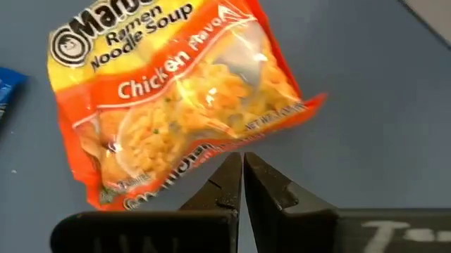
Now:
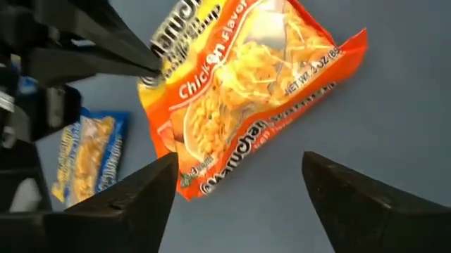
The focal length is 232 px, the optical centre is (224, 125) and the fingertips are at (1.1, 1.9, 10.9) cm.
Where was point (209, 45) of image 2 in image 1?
[171, 47]
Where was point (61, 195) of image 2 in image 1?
out of view
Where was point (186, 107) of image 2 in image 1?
[125, 111]
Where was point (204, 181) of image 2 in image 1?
[131, 198]
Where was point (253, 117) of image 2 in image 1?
[204, 141]
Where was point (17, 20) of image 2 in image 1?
out of view
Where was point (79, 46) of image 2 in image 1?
out of view
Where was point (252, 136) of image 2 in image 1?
[195, 156]
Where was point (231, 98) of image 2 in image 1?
[189, 120]
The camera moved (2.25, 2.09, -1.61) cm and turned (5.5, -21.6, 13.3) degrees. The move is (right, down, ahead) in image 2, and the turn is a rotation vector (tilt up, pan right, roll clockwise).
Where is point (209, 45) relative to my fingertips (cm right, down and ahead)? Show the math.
In image 1: (171, 47)
Lens distortion: small
With the camera's turn undone = (171, 47) rotated by (-5.5, 21.6, -13.3) degrees = (246, 76)
Parallax in x = 246 - 209 = 37 px
Pixels from centre = 246 - 224 = 22 px
Depth = (focal length * move right - pixels from centre * move ahead) / parallax = (232 * 2.25 - 22 * (-1.61)) / 37 = (522 - (-35.42)) / 37 = 557.42 / 37 = 15.1 cm
Right of the camera = (x - centre x) * depth / focal length = (209 - 224) * 15.1 / 232 = -1.0 cm
Down from the camera = (y - centre y) * depth / focal length = (45 - 125) * 15.1 / 232 = -5.2 cm
Offset = (right, down, depth) - fingertips = (-1.0, -5.2, 15.1) - (1.1, 1.9, 10.9) = (-2.1, -7.1, 4.2) cm
Would closing now pinch that exact spot? no
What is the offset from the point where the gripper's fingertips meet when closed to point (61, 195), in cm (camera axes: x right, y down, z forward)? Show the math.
In image 1: out of view, so can't triangulate
Depth by eye: about 27.1 cm
Right of the camera: about -19.3 cm
Down from the camera: about 8.2 cm
Offset = (right, down, depth) - fingertips = (-19.3, 8.2, 27.1) - (1.1, 1.9, 10.9) = (-20.4, 6.3, 16.2) cm
Would closing now pinch that exact spot? no
